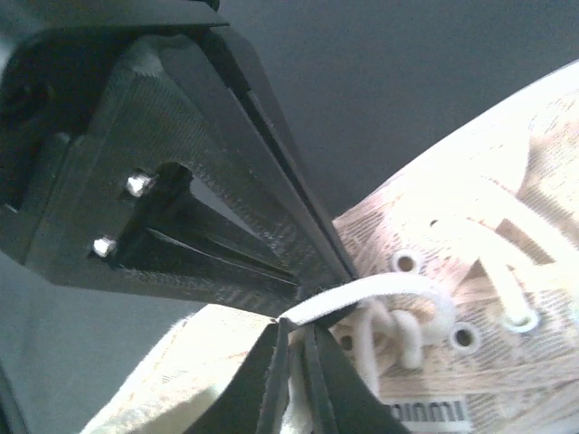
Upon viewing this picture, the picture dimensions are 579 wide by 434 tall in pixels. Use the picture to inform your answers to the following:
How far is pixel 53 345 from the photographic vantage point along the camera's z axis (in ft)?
0.710

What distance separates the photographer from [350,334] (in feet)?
0.337

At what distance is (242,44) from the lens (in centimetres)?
9.1

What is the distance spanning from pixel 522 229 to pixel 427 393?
52 millimetres

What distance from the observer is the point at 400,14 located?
19.5 cm

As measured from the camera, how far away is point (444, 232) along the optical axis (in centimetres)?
10.4

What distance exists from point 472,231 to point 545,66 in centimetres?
11.1

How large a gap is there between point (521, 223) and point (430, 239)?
2.4cm

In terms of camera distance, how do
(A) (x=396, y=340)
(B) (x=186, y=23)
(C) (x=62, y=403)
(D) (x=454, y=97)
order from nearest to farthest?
(B) (x=186, y=23)
(A) (x=396, y=340)
(D) (x=454, y=97)
(C) (x=62, y=403)

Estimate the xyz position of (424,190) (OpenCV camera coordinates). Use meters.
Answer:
(0.044, -0.009, 0.111)

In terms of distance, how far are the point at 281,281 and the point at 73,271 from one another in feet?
0.171

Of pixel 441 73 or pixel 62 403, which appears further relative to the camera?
pixel 62 403

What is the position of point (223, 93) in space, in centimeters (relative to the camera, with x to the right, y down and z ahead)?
(-1.2, -2.5, 7.0)

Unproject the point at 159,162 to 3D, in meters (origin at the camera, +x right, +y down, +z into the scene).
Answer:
(-0.024, -0.011, 0.067)

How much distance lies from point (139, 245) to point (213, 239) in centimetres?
2.1

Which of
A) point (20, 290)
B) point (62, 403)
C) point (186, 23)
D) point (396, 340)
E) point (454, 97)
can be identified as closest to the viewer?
point (186, 23)

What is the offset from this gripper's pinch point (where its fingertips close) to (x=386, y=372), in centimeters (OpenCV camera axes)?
(2.6, 1.1, 0.6)

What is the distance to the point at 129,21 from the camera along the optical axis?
5.6 centimetres

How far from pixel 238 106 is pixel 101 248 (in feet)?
0.146

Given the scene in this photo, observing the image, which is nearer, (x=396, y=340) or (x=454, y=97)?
(x=396, y=340)

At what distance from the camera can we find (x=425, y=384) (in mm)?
98

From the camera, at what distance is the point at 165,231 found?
10.0 cm

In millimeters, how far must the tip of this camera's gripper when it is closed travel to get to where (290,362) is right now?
10

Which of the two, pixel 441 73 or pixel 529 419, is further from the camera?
pixel 441 73

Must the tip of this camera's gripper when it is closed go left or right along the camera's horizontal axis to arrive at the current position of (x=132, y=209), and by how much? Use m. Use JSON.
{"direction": "left", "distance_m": 0.035}

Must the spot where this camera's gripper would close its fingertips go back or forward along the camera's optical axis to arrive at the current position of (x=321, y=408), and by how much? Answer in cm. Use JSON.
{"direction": "back", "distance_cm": 3.6}

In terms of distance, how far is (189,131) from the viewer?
0.063 m
